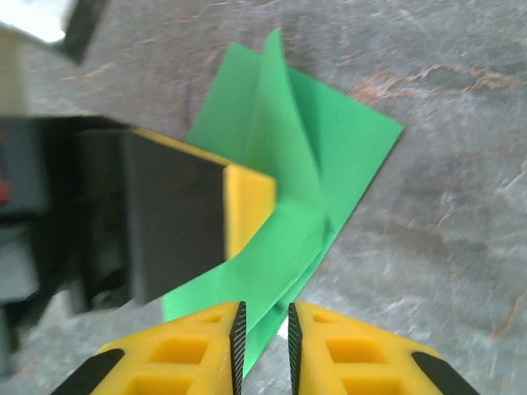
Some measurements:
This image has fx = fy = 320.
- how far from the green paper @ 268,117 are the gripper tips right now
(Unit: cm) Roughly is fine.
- ~9 centimeters
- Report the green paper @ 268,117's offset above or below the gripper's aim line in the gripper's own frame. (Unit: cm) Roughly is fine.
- up 4 centimeters
